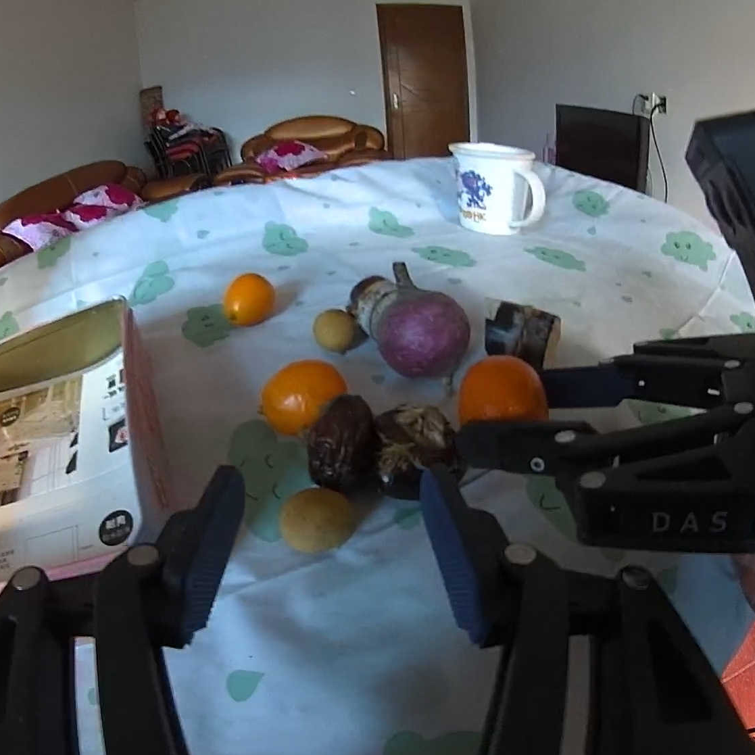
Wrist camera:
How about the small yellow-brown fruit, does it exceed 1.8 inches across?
no

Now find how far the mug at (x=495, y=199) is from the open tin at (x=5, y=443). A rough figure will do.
19 inches

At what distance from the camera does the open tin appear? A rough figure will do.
8 inches

